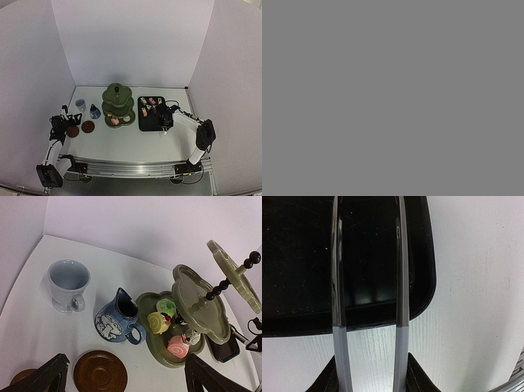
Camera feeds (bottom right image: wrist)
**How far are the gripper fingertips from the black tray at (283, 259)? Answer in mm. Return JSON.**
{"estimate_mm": 136}

